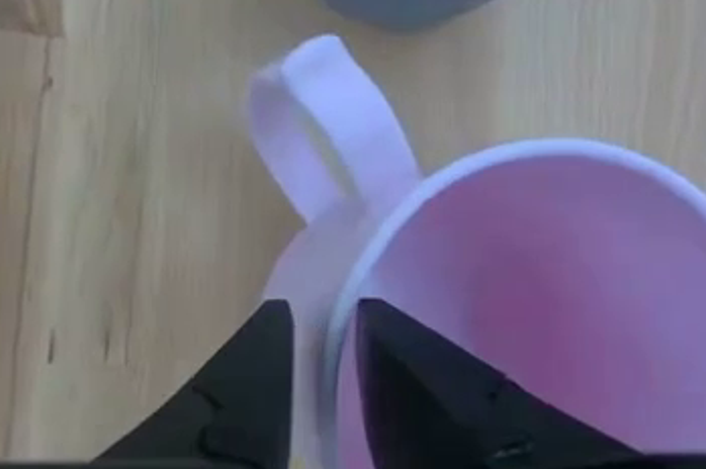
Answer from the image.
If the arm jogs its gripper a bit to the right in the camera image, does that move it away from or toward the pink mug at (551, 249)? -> Toward.
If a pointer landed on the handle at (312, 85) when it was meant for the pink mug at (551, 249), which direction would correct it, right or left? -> Right.
